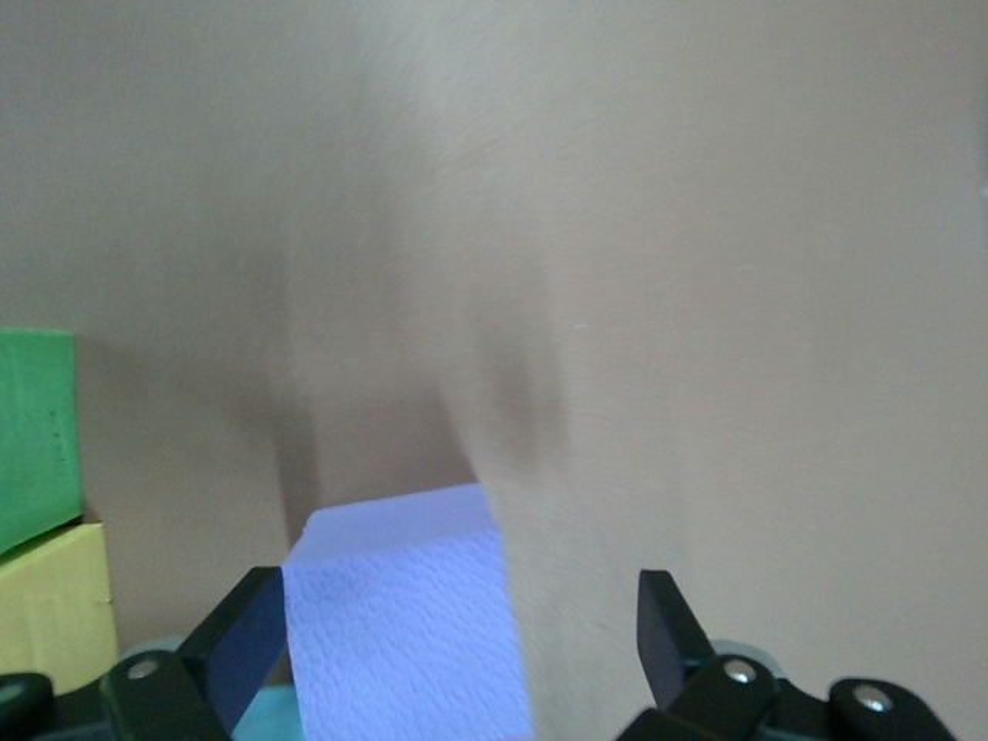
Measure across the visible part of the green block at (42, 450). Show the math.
Actual size ≈ 6.3 cm
Opposite edges: (42, 331), (42, 534)
Size in pixels = 534 − 331 = 203 px
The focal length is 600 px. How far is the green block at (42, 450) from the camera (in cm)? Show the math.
Depth = focal length × actual size / size in pixels = 600 × 6.3 / 203 = 18.6 cm
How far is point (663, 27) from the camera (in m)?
0.222
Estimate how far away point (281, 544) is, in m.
0.212
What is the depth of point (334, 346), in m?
0.211
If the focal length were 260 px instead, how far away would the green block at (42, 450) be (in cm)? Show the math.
Depth = focal length × actual size / size in pixels = 260 × 6.3 / 203 = 8.1 cm
